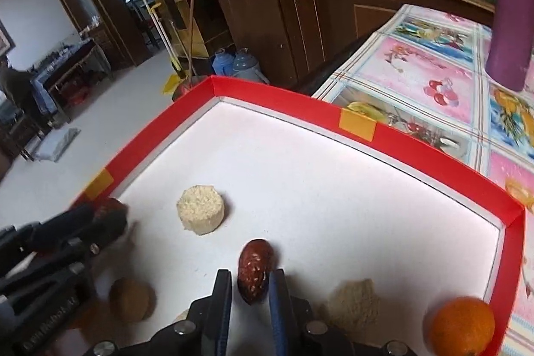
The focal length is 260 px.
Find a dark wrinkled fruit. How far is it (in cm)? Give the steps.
Pixel: (256, 255)
Edge pixels: (247, 303), (261, 239)
Size in pixels = √((261 − 247)² + (303 − 239)²) = 66 px
True size ≈ 3.1 cm
Depth = focal length × true size / size in pixels = 260 × 3.1 / 66 = 12.2 cm
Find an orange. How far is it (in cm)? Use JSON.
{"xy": [452, 346], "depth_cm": 7.1}
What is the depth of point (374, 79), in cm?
20.4
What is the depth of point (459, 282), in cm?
10.1
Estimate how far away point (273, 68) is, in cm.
133.9
